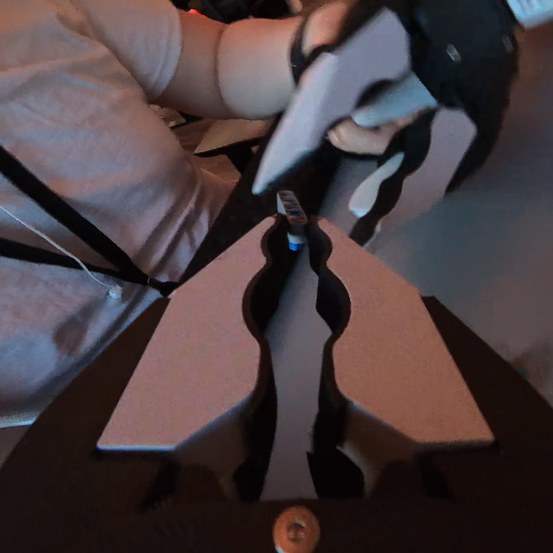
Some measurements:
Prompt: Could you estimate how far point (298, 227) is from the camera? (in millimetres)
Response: 137

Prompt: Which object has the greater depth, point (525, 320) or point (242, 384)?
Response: point (525, 320)

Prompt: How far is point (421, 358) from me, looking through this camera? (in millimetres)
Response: 78

